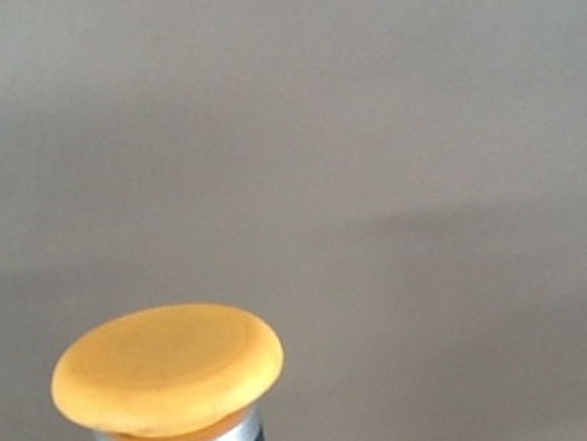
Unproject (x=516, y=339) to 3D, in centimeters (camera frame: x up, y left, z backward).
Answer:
(-3.6, -6.8, -23.4)

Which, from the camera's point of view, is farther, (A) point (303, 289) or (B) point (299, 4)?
(A) point (303, 289)

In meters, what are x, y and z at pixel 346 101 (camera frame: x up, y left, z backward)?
(0.032, -0.014, -0.215)

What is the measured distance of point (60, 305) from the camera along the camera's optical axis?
23.1cm

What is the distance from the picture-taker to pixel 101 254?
226mm

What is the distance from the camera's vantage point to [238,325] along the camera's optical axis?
0.431 ft

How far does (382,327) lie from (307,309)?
24mm

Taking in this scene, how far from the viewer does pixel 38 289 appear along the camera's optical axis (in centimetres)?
22.9

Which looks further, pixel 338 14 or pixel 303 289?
pixel 303 289

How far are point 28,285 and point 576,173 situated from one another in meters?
0.16

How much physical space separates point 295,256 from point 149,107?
59 mm

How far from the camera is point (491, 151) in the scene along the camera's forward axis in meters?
0.22

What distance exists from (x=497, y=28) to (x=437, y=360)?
9.7 cm

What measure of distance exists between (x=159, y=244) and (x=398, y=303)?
0.07 m

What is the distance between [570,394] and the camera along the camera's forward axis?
238mm

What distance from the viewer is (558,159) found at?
0.22 m

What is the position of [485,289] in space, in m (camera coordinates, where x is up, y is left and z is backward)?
(-0.021, -0.057, -0.230)

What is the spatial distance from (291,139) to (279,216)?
2.2cm

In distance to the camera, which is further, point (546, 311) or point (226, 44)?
point (546, 311)

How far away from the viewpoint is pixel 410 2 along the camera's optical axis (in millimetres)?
209

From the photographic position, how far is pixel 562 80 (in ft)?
0.70
